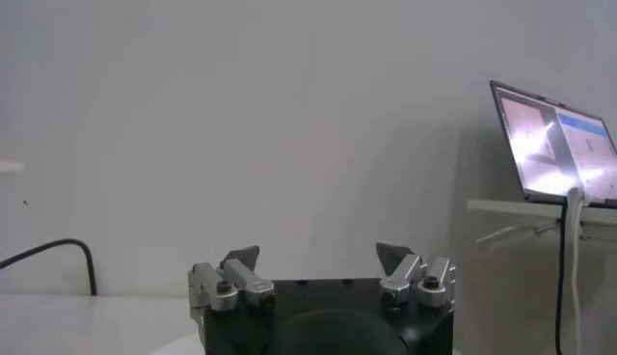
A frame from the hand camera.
Between point column 257, row 105 and point column 459, row 161, the one more in the foreground is point column 257, row 105.
Looking through the camera, point column 233, row 129 is about 53.9 cm away.
The distance between the lens and point column 317, row 15 is 57.5 cm.
The scene depth at point column 73, row 282 is 47.0 cm.
Out of point column 212, row 91 and point column 425, row 229, the one further from the camera is point column 425, row 229.
The 3D distance between point column 425, row 229 and point column 257, row 105 comes to 40.6 cm.
